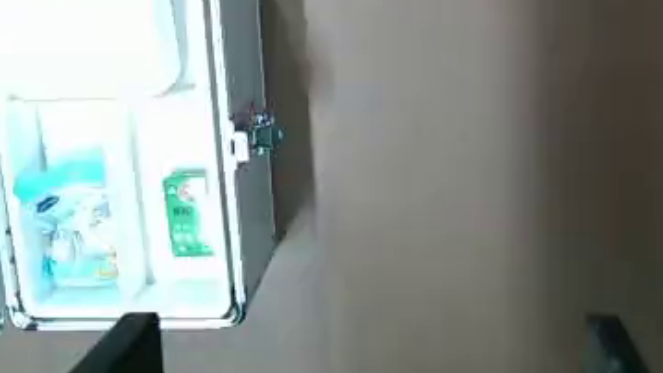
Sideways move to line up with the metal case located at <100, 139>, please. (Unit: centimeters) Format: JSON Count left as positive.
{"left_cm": 21.1}

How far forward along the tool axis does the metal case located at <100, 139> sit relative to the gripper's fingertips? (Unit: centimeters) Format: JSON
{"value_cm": 32.6}

